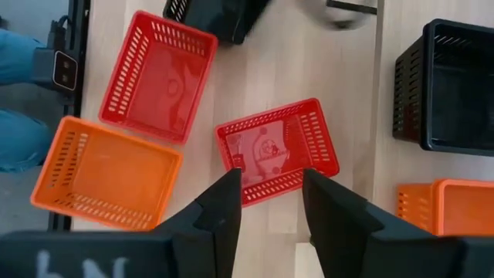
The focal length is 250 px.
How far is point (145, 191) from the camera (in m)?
0.364
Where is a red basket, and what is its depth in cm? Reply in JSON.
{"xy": [151, 100], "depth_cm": 36.8}
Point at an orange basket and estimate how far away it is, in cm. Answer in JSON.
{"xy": [106, 177], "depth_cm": 35.6}
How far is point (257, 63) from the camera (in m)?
0.398
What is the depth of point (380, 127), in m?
0.264
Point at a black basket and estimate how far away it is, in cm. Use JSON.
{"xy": [443, 111], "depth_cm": 26.6}
